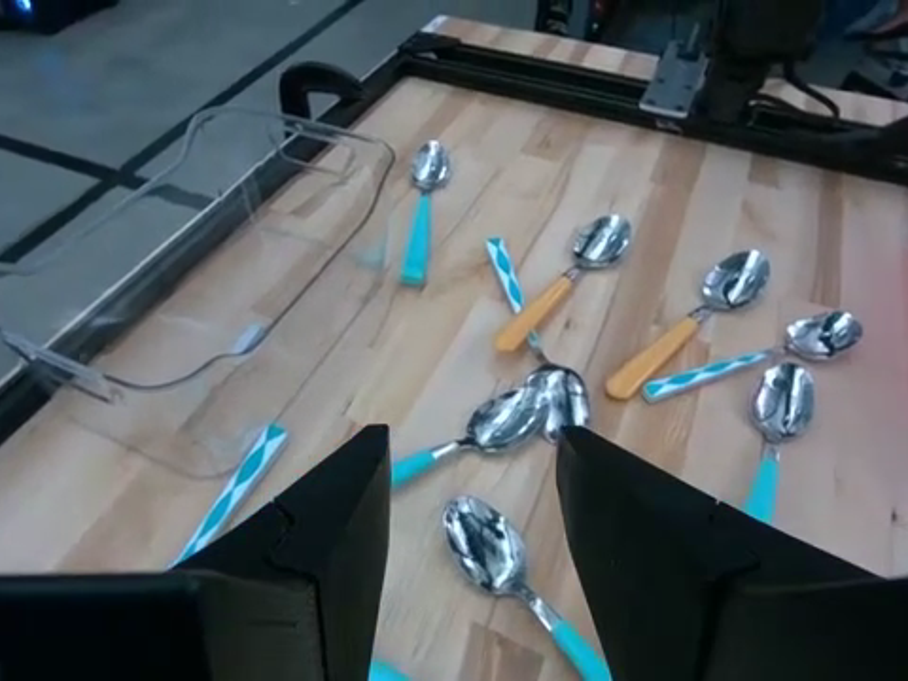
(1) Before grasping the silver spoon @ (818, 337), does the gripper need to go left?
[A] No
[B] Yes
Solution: [A] No
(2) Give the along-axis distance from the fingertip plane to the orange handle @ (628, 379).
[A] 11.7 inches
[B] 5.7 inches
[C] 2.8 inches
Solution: [A] 11.7 inches
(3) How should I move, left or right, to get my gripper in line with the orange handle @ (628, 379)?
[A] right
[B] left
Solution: [A] right
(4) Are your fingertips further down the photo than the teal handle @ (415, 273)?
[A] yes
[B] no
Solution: [A] yes
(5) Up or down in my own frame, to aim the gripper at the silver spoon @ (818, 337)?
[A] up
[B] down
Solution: [B] down
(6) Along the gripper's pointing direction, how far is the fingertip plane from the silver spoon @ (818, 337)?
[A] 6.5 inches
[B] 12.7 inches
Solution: [B] 12.7 inches
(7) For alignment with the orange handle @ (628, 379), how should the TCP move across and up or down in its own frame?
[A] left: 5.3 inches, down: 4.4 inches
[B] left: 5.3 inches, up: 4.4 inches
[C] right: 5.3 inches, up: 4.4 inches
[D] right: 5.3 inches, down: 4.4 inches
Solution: [D] right: 5.3 inches, down: 4.4 inches
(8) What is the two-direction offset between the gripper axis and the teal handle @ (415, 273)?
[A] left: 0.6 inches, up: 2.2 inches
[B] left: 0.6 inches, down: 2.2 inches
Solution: [B] left: 0.6 inches, down: 2.2 inches
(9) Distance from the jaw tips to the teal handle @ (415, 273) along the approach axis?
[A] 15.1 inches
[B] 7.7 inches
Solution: [A] 15.1 inches
